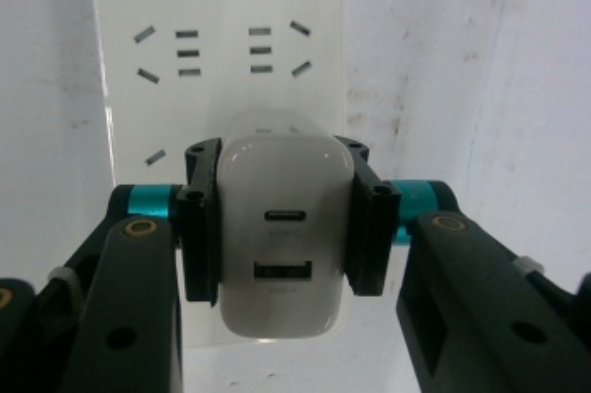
Query: If you packed items into a bag while scanning the picture left to right, would the power strip at pixel (x=131, y=95) go in after the white charger at pixel (x=280, y=241)?
Result: no
Query: Starting a slow downward pan at the top of the picture, which would a viewer see before the other: the power strip at pixel (x=131, y=95) or the white charger at pixel (x=280, y=241)?
Result: the power strip
Query: If the power strip at pixel (x=131, y=95) and the white charger at pixel (x=280, y=241) were packed in a box in reverse order from how the photo shows them, which side would the white charger at pixel (x=280, y=241) be on, left or right?
Result: left
